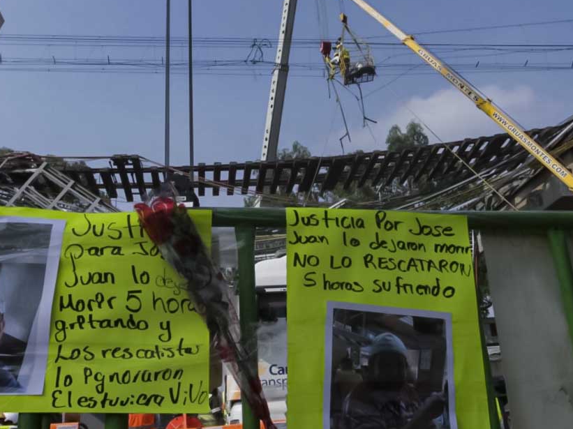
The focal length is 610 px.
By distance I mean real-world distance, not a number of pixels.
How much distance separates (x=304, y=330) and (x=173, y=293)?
0.43 meters

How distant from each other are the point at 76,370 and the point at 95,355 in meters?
0.07

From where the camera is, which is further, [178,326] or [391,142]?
[391,142]

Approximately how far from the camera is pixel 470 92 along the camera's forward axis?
52.8ft

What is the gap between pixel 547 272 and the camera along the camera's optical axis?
2.13 m

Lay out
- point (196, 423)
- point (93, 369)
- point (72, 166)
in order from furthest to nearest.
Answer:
point (72, 166) → point (196, 423) → point (93, 369)

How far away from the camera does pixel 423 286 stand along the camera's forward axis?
2.04 meters

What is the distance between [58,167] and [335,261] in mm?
11325

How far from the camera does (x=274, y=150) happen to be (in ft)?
60.6

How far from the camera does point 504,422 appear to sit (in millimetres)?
3021

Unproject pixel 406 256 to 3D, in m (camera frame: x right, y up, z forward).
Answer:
(0.41, -0.14, 2.07)

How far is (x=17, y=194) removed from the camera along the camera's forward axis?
11.2 metres

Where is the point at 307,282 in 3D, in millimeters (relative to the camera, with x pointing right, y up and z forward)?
(67, -221, 1976)

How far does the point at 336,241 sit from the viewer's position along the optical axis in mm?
2040

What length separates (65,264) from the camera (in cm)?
192

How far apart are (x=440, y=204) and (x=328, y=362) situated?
10.8 m

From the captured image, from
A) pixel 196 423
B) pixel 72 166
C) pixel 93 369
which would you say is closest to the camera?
pixel 93 369

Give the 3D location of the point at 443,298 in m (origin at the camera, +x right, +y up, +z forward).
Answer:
(0.52, -0.28, 2.04)

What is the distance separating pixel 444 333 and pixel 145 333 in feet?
3.16

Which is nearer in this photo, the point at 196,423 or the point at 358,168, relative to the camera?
the point at 196,423

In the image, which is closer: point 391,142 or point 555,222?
point 555,222

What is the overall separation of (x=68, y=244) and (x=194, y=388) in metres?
0.61

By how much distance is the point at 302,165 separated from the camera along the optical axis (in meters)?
13.4
